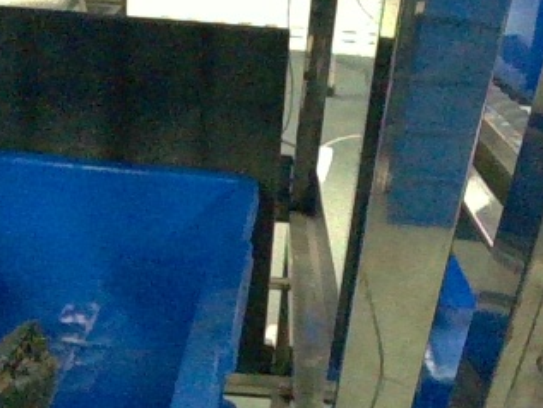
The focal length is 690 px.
closer to viewer point 358,215 vs point 197,324: point 358,215
more remote of point 107,153 and point 533,254: point 107,153
point 427,54 observed depth (meters): 0.243
